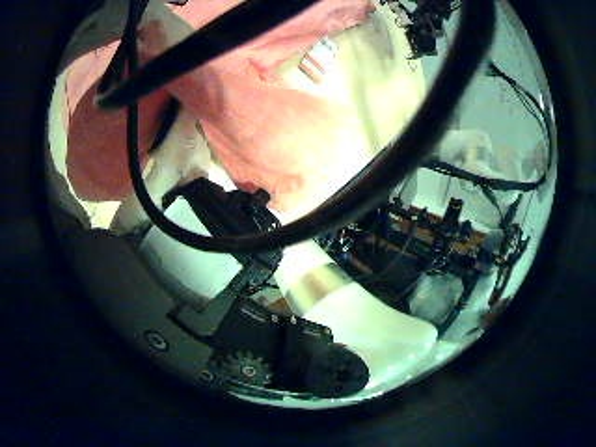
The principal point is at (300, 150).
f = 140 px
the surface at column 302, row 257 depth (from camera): 6.7 inches
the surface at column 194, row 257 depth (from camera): 5.3 inches
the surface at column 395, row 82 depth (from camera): 12.4 inches
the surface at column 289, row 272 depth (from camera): 5.9 inches
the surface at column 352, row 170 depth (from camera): 10.5 inches
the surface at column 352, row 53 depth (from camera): 8.7 inches
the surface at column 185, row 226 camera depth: 5.0 inches
